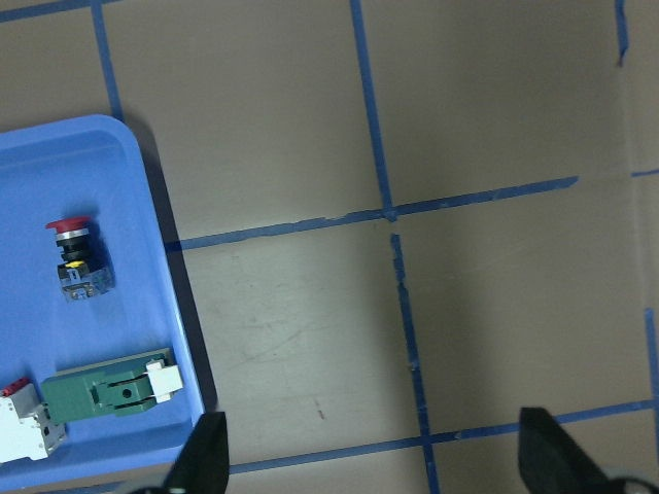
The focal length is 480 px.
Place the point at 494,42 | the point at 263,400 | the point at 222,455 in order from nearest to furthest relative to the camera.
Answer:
the point at 222,455 → the point at 494,42 → the point at 263,400

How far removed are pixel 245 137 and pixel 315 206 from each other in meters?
0.094

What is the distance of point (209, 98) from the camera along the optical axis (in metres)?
0.452

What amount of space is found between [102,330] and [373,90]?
1.171 feet

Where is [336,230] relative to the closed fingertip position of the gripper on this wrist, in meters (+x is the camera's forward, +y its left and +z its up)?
(0.308, 0.009, 0.076)

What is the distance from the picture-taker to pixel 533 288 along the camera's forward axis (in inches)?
18.74

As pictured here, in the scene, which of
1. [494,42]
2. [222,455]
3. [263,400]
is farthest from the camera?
[263,400]

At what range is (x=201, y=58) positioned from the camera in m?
0.447

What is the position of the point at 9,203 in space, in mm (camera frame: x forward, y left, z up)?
(463, 314, 44)

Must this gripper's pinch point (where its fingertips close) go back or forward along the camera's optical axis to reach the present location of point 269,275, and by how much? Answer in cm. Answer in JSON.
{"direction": "forward", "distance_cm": 31.3}

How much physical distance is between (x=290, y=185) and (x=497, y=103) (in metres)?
0.212

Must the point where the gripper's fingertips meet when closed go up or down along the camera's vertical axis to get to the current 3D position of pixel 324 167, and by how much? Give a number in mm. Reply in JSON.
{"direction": "up", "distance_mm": 136}

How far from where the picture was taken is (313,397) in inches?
19.26

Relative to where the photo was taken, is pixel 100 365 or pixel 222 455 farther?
pixel 100 365

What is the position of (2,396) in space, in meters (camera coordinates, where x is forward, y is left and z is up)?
(0.448, 0.311, -0.140)

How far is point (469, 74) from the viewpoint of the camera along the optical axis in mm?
450

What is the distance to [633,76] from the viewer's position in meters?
0.451

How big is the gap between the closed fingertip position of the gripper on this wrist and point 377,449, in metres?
0.370

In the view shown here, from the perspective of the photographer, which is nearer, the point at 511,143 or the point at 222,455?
the point at 222,455

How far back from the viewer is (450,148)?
458mm

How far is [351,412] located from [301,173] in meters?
0.248

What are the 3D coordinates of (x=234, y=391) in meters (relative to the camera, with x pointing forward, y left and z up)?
(0.488, 0.100, -0.146)

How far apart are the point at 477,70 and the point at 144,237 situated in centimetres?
35.6

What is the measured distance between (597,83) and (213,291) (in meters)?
0.421

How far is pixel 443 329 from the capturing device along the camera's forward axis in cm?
48.1

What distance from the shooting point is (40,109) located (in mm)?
452
